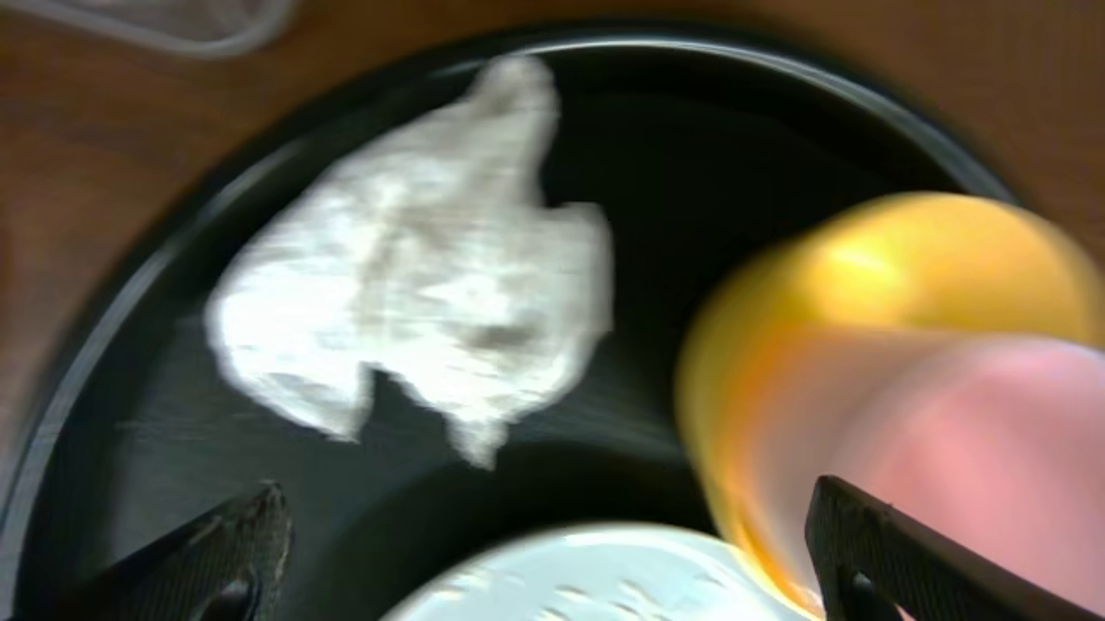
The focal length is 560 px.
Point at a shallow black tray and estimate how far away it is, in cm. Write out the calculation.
Pixel: (727, 138)
Edges: (415, 57), (539, 524)
Span in the image = sqrt((539 - 415)**2 + (524 - 57)**2) = 483 px
True span ~ 14.5 cm
Distance from the camera = focal length * true span / span in the image = 560 * 14.5 / 483 = 16.8 cm
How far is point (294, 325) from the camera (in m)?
0.153
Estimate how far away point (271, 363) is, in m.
0.157
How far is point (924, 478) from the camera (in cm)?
10.2
